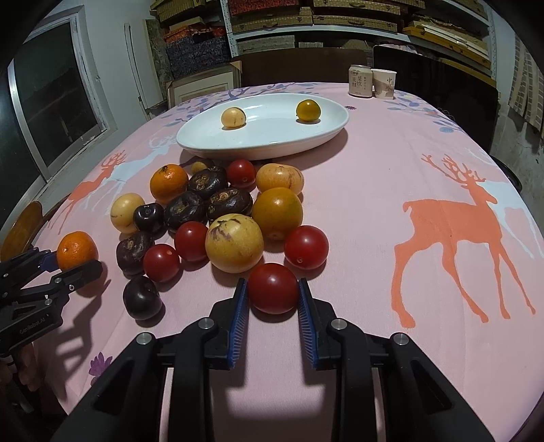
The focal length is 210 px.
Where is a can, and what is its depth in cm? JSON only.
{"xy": [360, 82], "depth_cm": 39.7}
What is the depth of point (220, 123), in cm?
33.2
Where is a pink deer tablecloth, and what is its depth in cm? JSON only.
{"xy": [425, 153], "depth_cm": 22.2}
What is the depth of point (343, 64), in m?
0.935
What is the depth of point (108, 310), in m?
0.129
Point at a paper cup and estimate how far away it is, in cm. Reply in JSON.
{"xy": [384, 83], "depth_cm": 38.5}
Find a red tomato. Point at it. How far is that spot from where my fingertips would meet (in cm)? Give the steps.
Where the fingertips would meet: pixel (275, 289), depth ≈ 12.9 cm
Red tomato: pixel (273, 288), depth ≈ 10.9 cm
Ahead = object depth - fingertip depth = 10.9 - 12.9 = -2.0 cm
Right of the fingertips ≈ -0.1 cm
Down from the fingertips ≈ -0.6 cm
Straight-line distance = √(ahead² + right² + down²) = √((-2.0)² + (-0.1)² + (-0.6)²) = 2.1 cm
